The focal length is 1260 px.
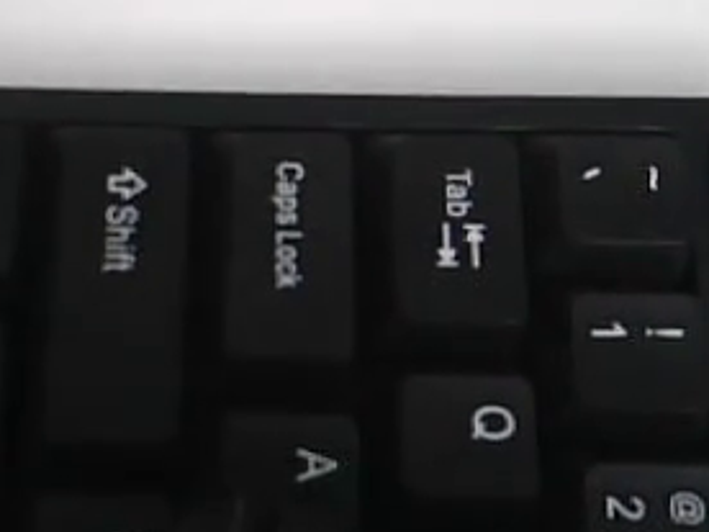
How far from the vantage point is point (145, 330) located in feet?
0.44

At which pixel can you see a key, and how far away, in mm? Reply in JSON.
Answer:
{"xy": [317, 463], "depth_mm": 132}

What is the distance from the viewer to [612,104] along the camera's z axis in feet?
0.51

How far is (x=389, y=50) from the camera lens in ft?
0.57

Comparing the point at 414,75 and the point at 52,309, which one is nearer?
the point at 52,309

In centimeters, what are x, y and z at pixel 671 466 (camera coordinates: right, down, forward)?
(3.3, 2.1, 13.6)

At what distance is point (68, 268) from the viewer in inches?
5.39

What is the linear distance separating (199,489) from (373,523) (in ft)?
0.06

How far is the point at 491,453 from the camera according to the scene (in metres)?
0.13

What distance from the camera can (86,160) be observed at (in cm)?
14.2

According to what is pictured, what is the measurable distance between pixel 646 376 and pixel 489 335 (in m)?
0.02

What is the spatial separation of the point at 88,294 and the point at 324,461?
0.03 m

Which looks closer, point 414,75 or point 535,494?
point 535,494

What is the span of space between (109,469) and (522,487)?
4.3 centimetres

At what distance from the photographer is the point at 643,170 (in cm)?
14.8

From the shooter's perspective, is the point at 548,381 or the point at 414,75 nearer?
the point at 548,381

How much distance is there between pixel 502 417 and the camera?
13.5 centimetres

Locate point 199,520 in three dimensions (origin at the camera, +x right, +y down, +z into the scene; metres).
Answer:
(-0.013, 0.021, 0.105)
